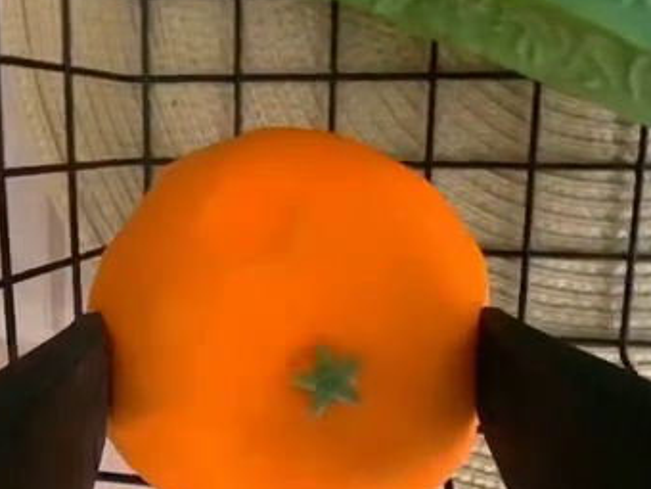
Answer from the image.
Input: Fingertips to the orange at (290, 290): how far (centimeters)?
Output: 1.8 cm
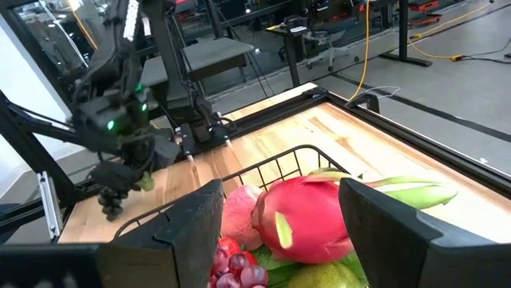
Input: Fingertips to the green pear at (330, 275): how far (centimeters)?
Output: 19.2 cm
